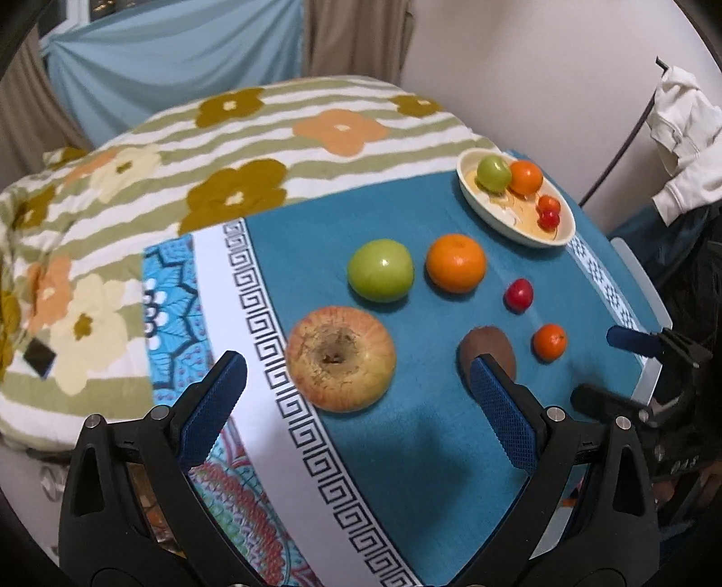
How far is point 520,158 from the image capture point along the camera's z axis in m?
0.446

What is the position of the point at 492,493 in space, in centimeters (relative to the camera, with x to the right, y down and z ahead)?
(11.0, 17.9, 15.5)

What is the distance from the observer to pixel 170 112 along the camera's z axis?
0.756 metres

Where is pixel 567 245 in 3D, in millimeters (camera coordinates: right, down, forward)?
(314, -47, 331)

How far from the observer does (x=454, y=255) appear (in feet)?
0.766

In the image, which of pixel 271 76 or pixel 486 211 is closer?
pixel 486 211

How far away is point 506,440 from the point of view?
71 millimetres

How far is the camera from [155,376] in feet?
0.583

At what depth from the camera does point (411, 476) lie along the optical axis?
16.6 centimetres

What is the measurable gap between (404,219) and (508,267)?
13.5 cm

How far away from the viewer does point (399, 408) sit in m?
0.197

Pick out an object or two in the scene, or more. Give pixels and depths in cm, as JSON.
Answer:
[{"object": "round apple", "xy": [341, 359], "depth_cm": 15.9}]

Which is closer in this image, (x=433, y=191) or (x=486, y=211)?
(x=486, y=211)

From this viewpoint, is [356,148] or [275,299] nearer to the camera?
[275,299]

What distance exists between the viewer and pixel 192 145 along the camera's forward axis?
68.4 centimetres

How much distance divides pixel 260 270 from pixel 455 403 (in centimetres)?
21.2

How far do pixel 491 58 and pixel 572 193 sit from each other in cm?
61.3

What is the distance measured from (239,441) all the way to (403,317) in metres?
0.172
